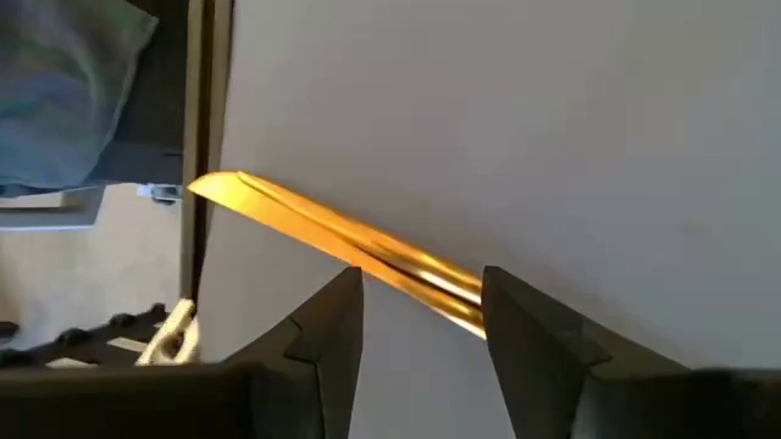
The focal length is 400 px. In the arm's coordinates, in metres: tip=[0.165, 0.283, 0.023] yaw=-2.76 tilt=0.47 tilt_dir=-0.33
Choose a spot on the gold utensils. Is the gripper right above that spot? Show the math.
Gold utensils: at (336, 238)
Spot straight below the gripper: (443, 275)
Offset right in the picture ≈ -0.038 m
Offset up in the picture ≈ 0.011 m
Picture right, in the arm's axes = (cos(yaw), sin(yaw)) = (cos(-2.76), sin(-2.76)) = (-0.928, -0.372)
Picture up, in the arm's axes = (-sin(yaw), cos(yaw)) = (0.372, -0.928)
Move = offset right × picture right + offset up × picture up = -0.038 × (-0.928, -0.372) + 0.011 × (0.372, -0.928) = (0.039, 0.004) m
Target = tip + move = (0.165, 0.283) + (0.039, 0.004) = (0.204, 0.287) m
Length of the move = √(0.039² + 0.004²) = 0.039 m
Lined up (within 0.02 m)? 0.039 ≥ 0.02, so no
